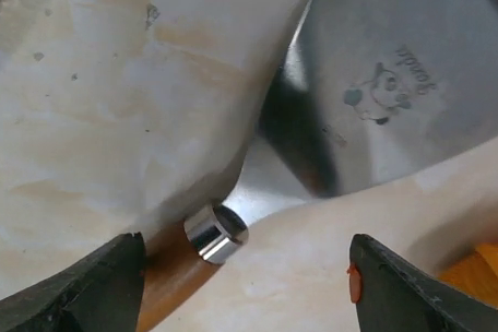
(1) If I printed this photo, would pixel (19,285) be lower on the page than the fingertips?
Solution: Yes.
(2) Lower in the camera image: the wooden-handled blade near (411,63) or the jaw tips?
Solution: In the camera image, the jaw tips appear lower than the wooden-handled blade near (411,63).
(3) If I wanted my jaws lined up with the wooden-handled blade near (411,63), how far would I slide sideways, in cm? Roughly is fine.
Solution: 5 centimetres right to line up with the wooden-handled blade near (411,63).
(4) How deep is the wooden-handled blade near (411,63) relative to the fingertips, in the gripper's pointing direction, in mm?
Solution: Close to 28 millimetres.
